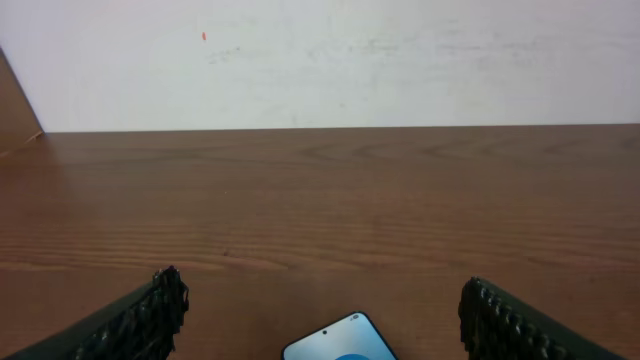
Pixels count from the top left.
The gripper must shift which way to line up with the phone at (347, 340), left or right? right
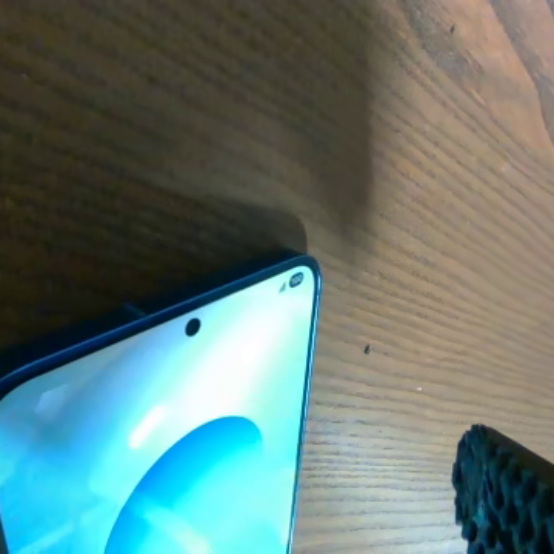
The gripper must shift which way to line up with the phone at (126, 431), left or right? left
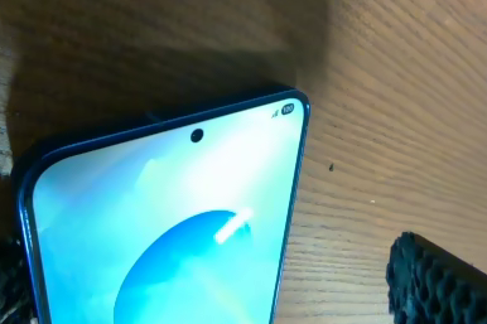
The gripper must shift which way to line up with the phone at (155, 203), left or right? left
